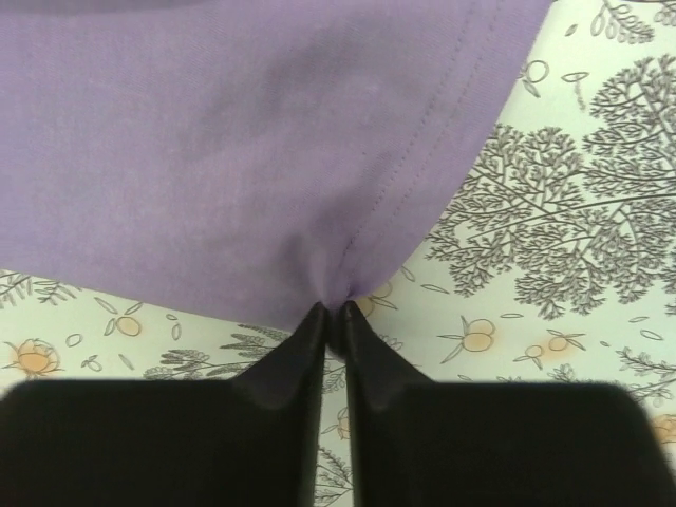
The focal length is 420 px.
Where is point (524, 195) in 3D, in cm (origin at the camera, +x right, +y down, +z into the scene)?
(5.9, -2.0, 13.1)

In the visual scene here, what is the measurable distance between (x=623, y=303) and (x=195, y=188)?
15.3 cm

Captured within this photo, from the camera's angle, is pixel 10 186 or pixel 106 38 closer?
pixel 106 38

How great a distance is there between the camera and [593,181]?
12.7 centimetres

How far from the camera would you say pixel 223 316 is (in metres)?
0.16

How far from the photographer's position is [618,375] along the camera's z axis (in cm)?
16.0

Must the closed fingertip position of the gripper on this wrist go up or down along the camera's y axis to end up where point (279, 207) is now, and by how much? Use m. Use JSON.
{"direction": "up", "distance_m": 0.036}

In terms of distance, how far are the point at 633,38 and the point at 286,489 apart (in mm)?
138

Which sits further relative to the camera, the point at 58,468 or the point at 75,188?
the point at 75,188

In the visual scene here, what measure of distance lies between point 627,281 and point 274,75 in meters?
0.14

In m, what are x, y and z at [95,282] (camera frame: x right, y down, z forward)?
(-0.090, 0.009, 0.152)

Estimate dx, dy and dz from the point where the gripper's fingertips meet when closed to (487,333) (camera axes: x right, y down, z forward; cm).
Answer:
(5.7, 0.9, 0.5)

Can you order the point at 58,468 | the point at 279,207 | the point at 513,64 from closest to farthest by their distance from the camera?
1. the point at 58,468
2. the point at 513,64
3. the point at 279,207

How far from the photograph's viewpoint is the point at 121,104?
0.12 meters

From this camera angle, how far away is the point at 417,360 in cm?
16.1

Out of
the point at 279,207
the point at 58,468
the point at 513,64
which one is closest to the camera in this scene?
the point at 58,468

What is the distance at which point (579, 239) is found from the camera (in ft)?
0.45

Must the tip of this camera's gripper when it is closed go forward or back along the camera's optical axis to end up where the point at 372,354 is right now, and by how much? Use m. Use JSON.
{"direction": "back", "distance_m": 0.054}

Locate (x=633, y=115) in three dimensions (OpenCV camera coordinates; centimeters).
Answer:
(8.5, -4.1, 11.9)

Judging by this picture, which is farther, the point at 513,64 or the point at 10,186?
the point at 10,186

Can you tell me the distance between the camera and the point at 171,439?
0.03 metres

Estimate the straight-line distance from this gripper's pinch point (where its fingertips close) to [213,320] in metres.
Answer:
0.05

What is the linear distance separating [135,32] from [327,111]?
5.8 cm

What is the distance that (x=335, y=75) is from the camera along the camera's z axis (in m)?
0.12

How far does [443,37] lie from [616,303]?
109mm

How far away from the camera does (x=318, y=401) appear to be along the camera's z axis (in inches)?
4.66

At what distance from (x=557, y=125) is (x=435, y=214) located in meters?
0.04
